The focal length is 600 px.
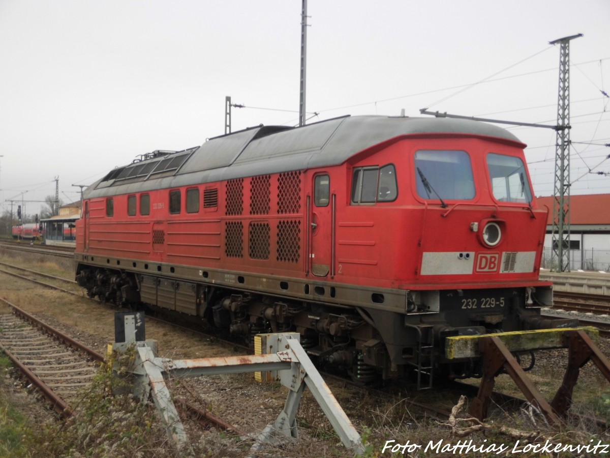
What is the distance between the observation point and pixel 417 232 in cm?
678

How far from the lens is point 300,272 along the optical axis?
8344 mm

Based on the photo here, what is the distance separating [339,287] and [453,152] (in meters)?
2.18

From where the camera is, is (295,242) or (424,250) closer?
(424,250)

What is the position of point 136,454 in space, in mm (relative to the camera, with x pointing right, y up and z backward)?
(-1153, -1547, -4094)

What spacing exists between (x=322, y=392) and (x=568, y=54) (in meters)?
21.4

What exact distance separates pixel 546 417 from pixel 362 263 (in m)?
2.85

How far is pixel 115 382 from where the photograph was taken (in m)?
4.58

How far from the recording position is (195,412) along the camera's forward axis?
660 centimetres

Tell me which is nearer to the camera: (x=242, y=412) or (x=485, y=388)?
(x=485, y=388)

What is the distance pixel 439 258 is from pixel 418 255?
0.33 metres

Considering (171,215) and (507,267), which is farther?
(171,215)

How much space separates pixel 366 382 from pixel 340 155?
297 centimetres

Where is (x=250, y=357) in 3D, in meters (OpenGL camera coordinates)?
(-0.42, -0.98, -4.54)

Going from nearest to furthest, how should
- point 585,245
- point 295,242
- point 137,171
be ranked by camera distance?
point 295,242 → point 137,171 → point 585,245

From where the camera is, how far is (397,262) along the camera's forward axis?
6805 millimetres

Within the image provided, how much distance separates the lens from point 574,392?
7645 millimetres

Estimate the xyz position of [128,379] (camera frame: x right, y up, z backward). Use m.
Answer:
(-1.37, -1.17, -4.63)

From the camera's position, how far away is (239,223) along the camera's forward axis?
32.5ft

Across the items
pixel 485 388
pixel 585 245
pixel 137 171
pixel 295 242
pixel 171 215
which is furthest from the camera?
pixel 585 245

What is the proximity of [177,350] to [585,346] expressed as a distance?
711 cm

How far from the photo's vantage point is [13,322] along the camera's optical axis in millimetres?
13719

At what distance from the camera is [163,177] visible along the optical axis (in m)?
12.9
